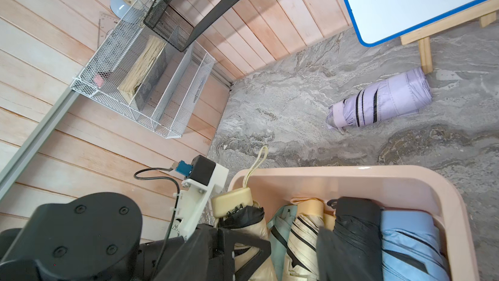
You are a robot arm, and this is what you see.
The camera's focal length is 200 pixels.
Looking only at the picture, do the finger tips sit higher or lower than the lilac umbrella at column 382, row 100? Lower.
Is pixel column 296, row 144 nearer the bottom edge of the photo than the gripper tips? No.
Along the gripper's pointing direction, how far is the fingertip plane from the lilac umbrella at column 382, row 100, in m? 0.271 meters.
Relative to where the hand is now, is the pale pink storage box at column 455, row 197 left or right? Right.
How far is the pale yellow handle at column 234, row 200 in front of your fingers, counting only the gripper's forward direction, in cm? 11.6 centimeters.
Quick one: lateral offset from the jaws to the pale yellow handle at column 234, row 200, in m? 0.038 meters to the left.
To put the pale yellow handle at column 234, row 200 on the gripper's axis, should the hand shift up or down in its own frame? Down.
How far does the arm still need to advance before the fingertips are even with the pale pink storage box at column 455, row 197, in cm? 5.6 centimeters.
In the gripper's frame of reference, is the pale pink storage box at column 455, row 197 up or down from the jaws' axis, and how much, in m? 0.030 meters down.
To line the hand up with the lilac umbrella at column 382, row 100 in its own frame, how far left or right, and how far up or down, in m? 0.203 meters to the right, 0.033 meters down.
